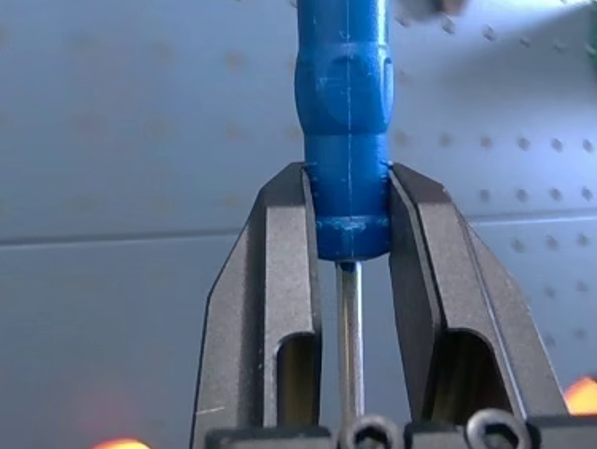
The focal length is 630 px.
When you look at this picture and think about how far things are from the camera, which would you say is nearer, the spot at (226, 363) or the blue-handled screwdriver at (343, 21)?
the spot at (226, 363)

What depth would a depth sensor at the camera report for the spot at (475, 352)? Round it. Don't use digits.
twelve centimetres

Which one is less deep in the scene, the spot at (457, 306) or the spot at (363, 137)?
the spot at (457, 306)

Roughly how far is the blue-handled screwdriver at (343, 21) from the spot at (475, 352) in the actual scene? Round it. Don't use digits.
nine centimetres

How far is the spot at (433, 438) from where the picture was taken? Round it. Don't use digits.
nine centimetres

is the spot at (266, 320) more distant from the lens than the spot at (403, 99)
no

